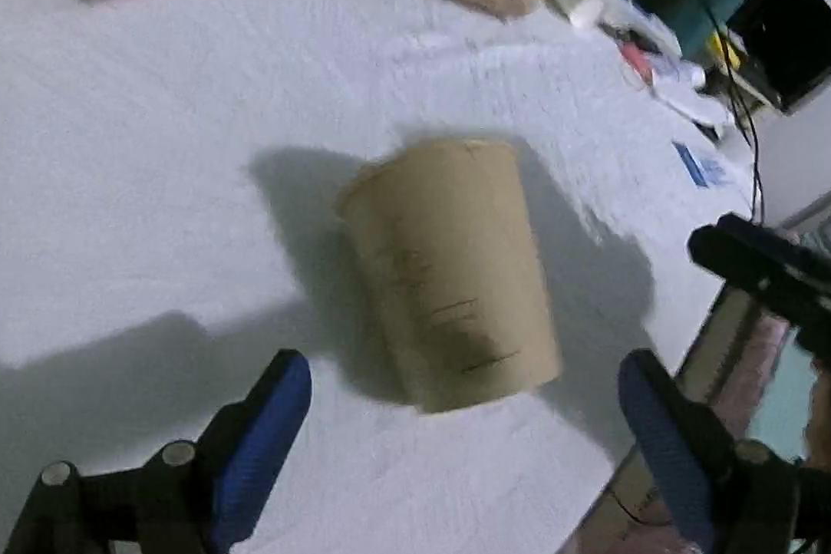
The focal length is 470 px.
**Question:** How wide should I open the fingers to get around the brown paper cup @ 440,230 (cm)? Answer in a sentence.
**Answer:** The brown paper cup @ 440,230 is approximately 5.9 centimetres in width.

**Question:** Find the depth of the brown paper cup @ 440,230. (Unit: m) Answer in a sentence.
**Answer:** The depth of the brown paper cup @ 440,230 is 0.149 metres.

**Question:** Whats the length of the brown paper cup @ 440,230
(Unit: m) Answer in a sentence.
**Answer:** From one end to the other, the brown paper cup @ 440,230 is roughly 0.084 metres.

